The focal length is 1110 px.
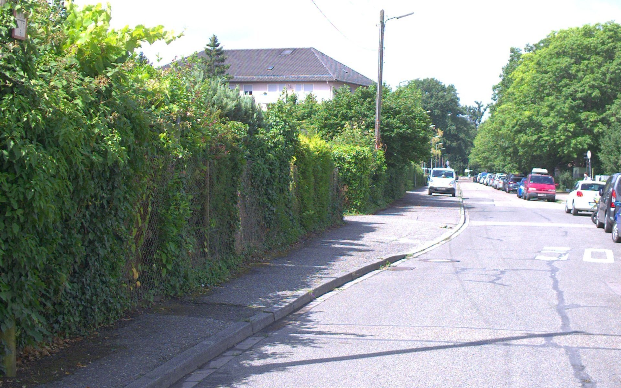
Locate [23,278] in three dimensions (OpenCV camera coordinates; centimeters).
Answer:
(-186, 57, 722)

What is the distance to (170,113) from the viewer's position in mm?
11088

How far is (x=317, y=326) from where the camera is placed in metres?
11.6

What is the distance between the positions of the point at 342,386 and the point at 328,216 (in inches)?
705

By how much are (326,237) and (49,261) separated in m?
17.4

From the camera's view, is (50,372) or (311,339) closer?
(50,372)

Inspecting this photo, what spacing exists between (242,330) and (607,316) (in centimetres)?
484

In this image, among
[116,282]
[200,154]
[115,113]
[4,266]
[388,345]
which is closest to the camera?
[4,266]

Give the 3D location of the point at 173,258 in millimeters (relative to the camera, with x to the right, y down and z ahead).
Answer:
(-1466, 741, 12013)

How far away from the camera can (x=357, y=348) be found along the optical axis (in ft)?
33.4

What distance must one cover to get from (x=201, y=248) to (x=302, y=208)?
363 inches

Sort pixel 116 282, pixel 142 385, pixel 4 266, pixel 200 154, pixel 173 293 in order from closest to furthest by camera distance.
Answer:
pixel 4 266
pixel 142 385
pixel 116 282
pixel 173 293
pixel 200 154

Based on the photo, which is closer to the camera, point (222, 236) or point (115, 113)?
point (115, 113)

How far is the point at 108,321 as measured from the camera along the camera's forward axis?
9519 millimetres

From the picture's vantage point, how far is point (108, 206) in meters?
9.09

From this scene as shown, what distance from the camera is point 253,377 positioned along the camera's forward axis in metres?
8.57

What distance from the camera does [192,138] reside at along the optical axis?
42.9ft

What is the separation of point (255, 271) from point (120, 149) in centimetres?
716

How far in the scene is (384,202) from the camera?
42.3 m

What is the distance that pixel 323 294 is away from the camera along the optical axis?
13793 millimetres

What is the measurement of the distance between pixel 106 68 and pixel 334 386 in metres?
3.13

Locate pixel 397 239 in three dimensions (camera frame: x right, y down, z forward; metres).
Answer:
(2.06, 1.12, 25.45)

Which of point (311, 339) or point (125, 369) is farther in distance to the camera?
point (311, 339)
